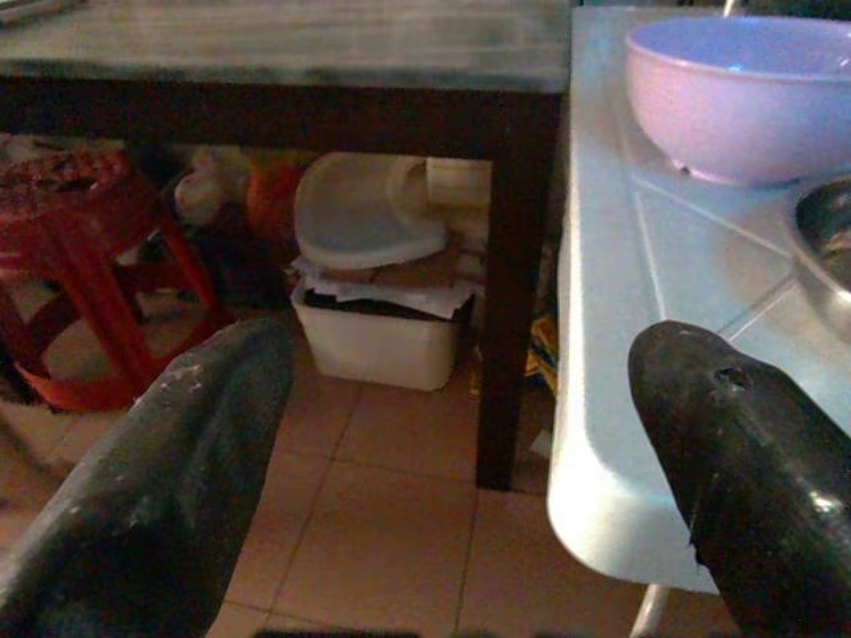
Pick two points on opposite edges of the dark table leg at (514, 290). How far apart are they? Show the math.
Physical span ≈ 5.5 cm
Edge pixels: (486, 287), (534, 293)
Span in pixels = √((534 - 486)² + (293 - 287)²) = 48 px
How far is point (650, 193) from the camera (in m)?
0.279
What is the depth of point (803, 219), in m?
0.221
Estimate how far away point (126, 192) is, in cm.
88.0
